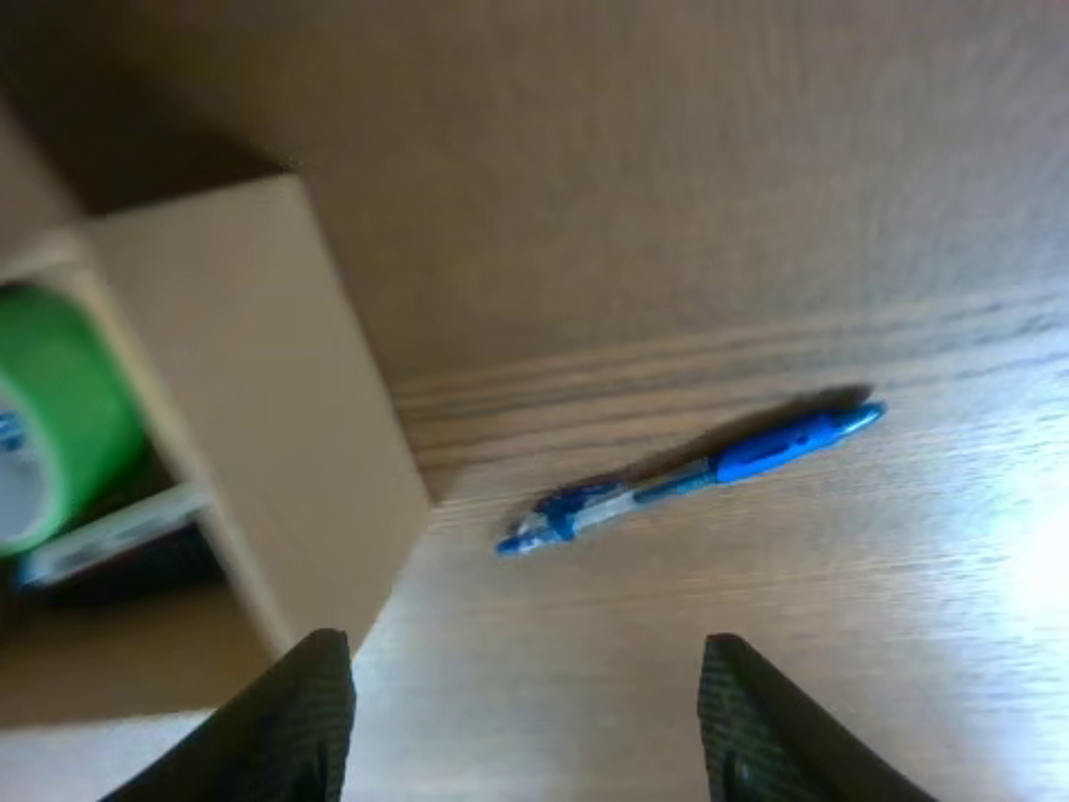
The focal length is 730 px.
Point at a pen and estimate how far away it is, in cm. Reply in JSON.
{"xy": [595, 502], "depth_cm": 26.2}
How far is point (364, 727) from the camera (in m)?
0.345
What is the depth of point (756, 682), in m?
0.076
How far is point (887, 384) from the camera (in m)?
0.231
